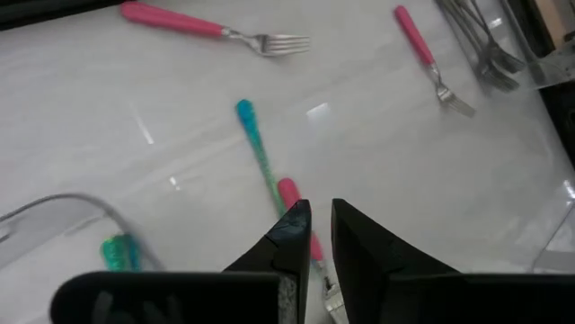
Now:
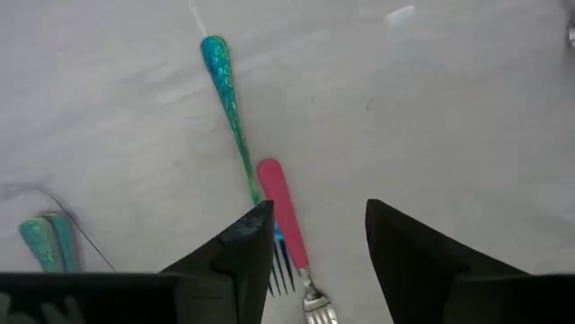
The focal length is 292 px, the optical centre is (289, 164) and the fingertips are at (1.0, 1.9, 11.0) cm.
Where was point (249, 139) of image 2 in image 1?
[272, 166]
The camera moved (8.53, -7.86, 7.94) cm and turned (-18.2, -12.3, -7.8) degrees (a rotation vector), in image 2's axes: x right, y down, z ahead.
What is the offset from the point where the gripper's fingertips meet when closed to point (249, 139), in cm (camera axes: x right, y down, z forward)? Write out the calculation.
Same point in image 1: (272, 166)
Lens distortion: small
Corrected for the turn = (272, 166) rotated by (18.2, 12.3, 7.8) degrees = (343, 72)
Shift in x = 343 - 249 = 94 px
Pixels from centre = 343 - 289 = 54 px
Depth = (focal length × move right - pixels from centre × move ahead) / shift = (292 × 8.53 - 54 × 7.94) / 94 = (2490.76 - 428.76) / 94 = 2062 / 94 = 21.9 cm
Right of the camera = (x - centre x) × depth / focal length = (249 - 289) × 21.9 / 292 = -3.0 cm
Down from the camera = (y - centre y) × depth / focal length = (139 - 164) × 21.9 / 292 = -1.9 cm
Offset = (right, down, depth) - fingertips = (-3.0, -1.9, 21.9) - (1.0, 1.9, 11.0) = (-4.0, -3.8, 10.9) cm
If I closed now, would that point be between the fingertips? no
